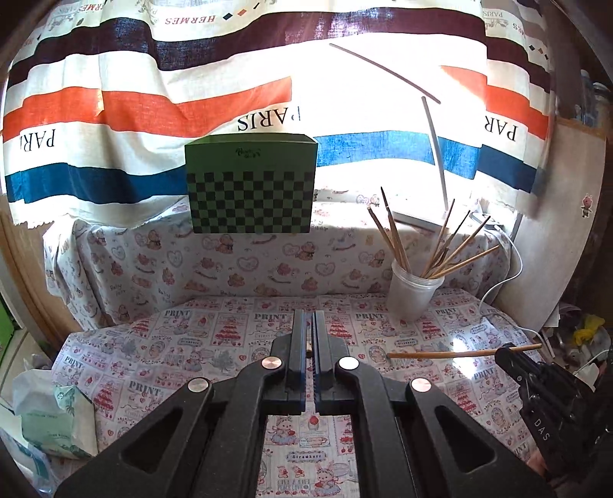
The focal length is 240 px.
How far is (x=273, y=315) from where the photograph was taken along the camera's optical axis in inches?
15.30

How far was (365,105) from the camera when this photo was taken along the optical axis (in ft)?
1.198

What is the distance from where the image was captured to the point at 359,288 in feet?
1.465

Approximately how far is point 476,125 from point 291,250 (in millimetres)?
399

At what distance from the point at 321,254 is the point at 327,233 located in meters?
0.039

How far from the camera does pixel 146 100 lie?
22.7 centimetres

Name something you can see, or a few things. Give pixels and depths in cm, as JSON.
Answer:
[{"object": "green checkered box", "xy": [251, 184], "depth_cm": 29.2}, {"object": "striped curtain", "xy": [154, 99], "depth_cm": 23.1}, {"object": "cloth", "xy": [184, 337], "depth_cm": 32.6}]

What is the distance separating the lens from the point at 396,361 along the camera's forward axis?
314mm

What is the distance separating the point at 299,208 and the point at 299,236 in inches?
2.31

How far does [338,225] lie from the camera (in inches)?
14.83

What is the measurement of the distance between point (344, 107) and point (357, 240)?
0.253m

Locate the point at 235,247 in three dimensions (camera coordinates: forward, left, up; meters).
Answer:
(0.365, 0.112, 0.013)

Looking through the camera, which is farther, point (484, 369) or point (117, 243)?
point (117, 243)

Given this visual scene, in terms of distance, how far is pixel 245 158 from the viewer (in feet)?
0.885

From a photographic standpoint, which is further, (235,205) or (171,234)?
(171,234)

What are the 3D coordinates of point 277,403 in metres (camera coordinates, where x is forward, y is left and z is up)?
(0.067, 0.009, -0.050)

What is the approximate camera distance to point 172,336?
0.330 meters

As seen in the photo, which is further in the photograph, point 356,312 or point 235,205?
point 356,312
